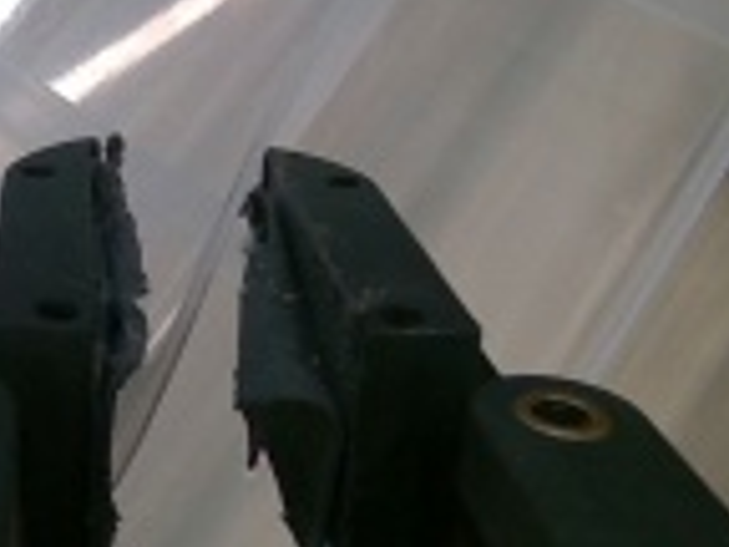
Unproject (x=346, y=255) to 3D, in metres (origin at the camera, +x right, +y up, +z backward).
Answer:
(-0.002, 0.001, -0.088)

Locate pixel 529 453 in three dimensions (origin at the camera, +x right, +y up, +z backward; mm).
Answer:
(10, -11, -75)

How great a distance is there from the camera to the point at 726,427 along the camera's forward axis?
0.32 meters

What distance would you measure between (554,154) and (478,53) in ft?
0.13

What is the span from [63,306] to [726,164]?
0.920 ft

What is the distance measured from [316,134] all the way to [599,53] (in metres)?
0.09

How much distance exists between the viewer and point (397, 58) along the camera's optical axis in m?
0.35

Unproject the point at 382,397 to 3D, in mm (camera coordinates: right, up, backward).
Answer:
(1, -9, -80)

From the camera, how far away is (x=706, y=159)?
0.34 metres

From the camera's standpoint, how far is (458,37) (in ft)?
1.17

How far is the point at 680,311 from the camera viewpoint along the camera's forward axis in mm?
326

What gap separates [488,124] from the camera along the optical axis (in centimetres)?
34.5

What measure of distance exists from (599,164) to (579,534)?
0.28m

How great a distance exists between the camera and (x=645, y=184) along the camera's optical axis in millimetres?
340

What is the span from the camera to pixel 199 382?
1.006ft

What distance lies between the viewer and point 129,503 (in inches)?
11.54
